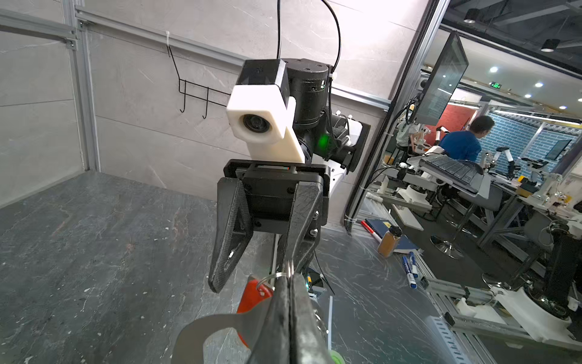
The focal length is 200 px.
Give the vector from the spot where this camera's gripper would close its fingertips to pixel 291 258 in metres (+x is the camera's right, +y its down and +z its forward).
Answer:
(0.001, 0.002, 0.040)

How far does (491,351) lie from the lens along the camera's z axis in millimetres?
541

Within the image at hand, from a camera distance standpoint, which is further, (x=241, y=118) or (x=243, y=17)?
(x=243, y=17)

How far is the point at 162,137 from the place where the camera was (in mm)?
758

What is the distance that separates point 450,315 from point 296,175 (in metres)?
0.70

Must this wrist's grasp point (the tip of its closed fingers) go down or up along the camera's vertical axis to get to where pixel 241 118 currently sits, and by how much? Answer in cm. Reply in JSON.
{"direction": "up", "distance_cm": 8.6}

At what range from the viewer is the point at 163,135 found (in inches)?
29.73

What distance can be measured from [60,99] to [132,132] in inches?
7.59

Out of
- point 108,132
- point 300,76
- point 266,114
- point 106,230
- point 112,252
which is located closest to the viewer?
point 266,114

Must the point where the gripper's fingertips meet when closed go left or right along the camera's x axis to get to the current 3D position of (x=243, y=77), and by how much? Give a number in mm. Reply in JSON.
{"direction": "left", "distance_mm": 30}

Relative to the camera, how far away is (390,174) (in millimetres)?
751

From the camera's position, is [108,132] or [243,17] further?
[108,132]

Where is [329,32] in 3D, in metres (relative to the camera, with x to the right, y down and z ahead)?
(0.118, -0.404, 0.629)

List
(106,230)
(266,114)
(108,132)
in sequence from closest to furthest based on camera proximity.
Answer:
(266,114), (106,230), (108,132)

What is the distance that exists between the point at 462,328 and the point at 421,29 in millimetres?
809

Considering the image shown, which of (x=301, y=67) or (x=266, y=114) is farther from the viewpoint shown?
(x=301, y=67)

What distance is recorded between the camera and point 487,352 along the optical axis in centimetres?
52.7

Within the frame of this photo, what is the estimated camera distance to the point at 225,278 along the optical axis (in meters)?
0.15

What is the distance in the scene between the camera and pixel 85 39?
24.97 inches

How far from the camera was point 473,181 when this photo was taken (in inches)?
22.23

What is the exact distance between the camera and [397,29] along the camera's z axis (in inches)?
24.46

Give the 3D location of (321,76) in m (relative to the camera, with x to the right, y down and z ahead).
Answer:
(0.031, -0.092, 0.209)

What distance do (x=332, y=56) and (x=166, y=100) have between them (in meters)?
0.58

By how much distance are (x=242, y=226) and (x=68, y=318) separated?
0.45m

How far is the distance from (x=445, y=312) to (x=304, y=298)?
76.4 centimetres

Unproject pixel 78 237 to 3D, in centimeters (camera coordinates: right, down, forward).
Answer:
(-53.0, 15.2, 50.6)

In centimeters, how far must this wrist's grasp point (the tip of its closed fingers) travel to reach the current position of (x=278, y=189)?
9.3
